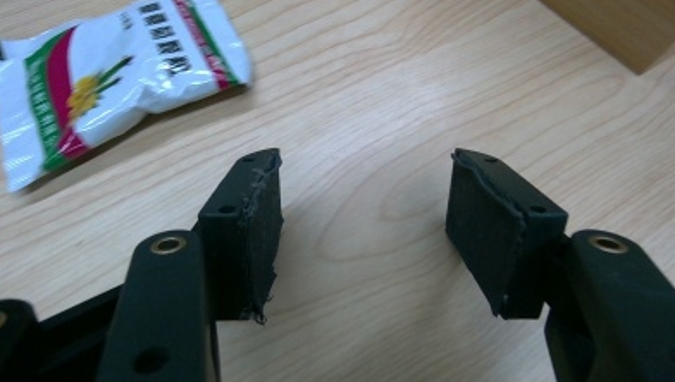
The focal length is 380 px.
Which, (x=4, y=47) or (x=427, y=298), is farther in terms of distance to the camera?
(x=4, y=47)

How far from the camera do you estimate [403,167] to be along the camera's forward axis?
0.116 m

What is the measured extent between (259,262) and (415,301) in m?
0.046

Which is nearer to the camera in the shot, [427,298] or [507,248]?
[507,248]

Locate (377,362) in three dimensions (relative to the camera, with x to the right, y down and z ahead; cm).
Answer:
(1.0, 4.3, 9.3)

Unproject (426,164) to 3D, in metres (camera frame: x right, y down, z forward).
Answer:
(0.028, -0.008, 0.117)

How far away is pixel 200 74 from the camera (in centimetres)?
11.6

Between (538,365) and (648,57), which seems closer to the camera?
(538,365)

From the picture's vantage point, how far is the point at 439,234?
10.7cm

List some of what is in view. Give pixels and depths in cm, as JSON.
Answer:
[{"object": "white red-and-green plastic tea sachet", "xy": [105, 78], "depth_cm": 11.7}]

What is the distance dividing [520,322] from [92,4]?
0.626ft

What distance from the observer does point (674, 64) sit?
13.6cm

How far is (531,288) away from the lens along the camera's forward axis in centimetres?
6.7

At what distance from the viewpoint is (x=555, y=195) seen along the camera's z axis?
0.112 meters

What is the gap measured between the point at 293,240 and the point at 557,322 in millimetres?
67

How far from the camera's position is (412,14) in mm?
146

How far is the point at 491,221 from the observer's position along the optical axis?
7.2 cm

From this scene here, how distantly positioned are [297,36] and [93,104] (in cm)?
7.2
